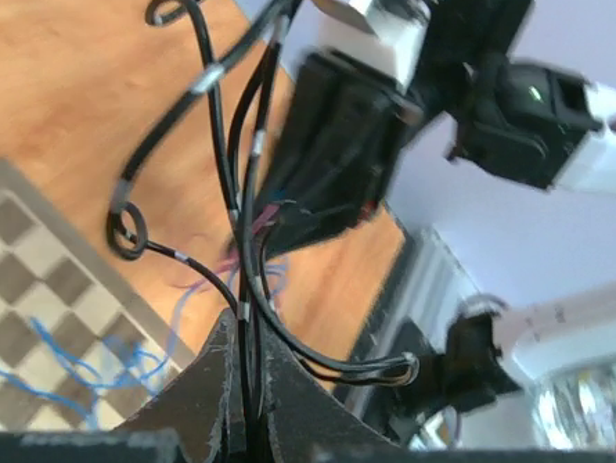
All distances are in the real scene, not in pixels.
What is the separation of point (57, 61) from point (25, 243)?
200 mm

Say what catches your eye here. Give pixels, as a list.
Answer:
- black cable (208, 79)

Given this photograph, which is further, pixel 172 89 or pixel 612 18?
pixel 612 18

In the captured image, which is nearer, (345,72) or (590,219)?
(345,72)

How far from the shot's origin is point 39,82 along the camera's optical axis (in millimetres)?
500

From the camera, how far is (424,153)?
897mm

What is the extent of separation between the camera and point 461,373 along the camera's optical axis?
0.622m

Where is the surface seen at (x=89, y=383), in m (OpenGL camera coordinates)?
(-0.153, -0.106, -0.401)

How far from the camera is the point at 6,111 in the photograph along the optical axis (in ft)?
1.520

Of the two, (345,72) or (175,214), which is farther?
(175,214)

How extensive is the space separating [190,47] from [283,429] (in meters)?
0.657

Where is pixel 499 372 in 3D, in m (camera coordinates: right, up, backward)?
(0.186, -0.139, -0.602)

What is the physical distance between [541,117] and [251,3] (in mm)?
582

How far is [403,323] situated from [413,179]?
0.249 meters

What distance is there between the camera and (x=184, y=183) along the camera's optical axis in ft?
1.922

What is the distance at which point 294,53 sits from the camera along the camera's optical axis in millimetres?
857

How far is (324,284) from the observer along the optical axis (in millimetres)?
691

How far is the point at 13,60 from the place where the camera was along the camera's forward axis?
487 mm
